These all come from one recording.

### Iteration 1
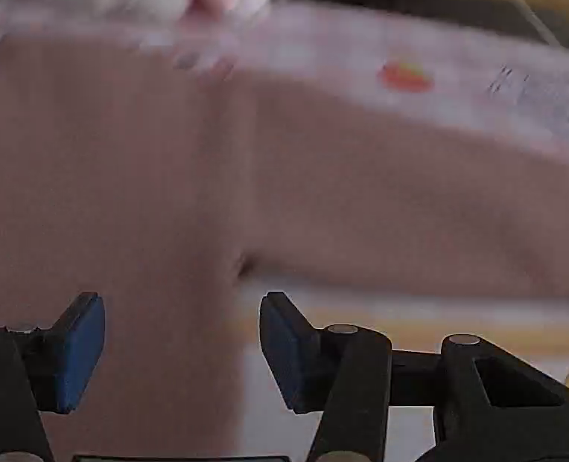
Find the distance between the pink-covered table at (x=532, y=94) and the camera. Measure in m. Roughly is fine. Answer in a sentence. The distance between the lens and the pink-covered table at (x=532, y=94) is 0.36 m.
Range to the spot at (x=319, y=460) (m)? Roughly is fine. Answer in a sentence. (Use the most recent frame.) The distance between the lens and the spot at (x=319, y=460) is 0.06 m.

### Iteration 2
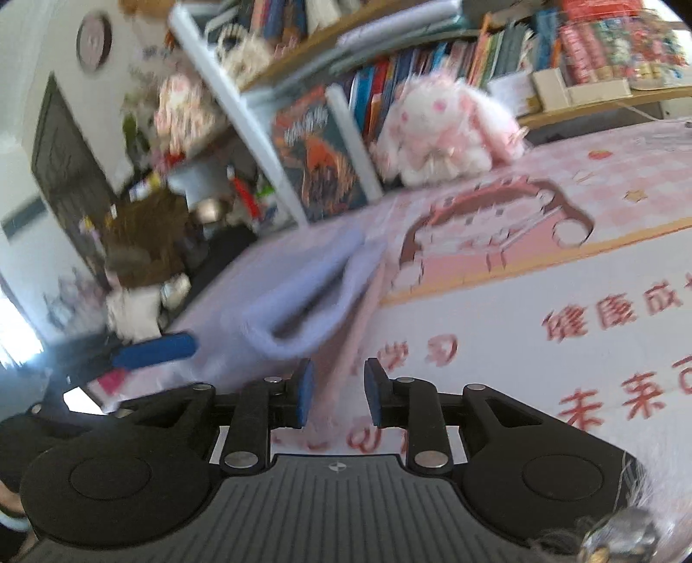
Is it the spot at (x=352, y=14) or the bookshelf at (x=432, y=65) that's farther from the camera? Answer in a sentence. Of the spot at (x=352, y=14) and the bookshelf at (x=432, y=65), the one farther from the camera is the bookshelf at (x=432, y=65).
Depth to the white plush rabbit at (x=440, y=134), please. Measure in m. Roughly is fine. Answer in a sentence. The distance between the lens and the white plush rabbit at (x=440, y=134) is 0.41 m.
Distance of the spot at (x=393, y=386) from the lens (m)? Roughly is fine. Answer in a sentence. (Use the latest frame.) The spot at (x=393, y=386) is at a depth of 0.09 m.
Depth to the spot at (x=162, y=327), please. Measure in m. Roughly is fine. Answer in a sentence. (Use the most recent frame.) The depth of the spot at (x=162, y=327) is 0.61 m.
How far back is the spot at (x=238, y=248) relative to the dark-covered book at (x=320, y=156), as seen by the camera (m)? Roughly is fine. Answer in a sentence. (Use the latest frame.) The spot at (x=238, y=248) is farther from the camera than the dark-covered book at (x=320, y=156) by 0.22 m.
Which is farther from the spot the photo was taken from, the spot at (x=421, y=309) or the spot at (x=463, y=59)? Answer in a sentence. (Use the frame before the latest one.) Comparing the spot at (x=421, y=309) with the spot at (x=463, y=59), the object at greater depth is the spot at (x=463, y=59).
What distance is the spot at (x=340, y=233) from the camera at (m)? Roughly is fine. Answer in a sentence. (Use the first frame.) Looking through the camera, the spot at (x=340, y=233) is about 0.24 m away.
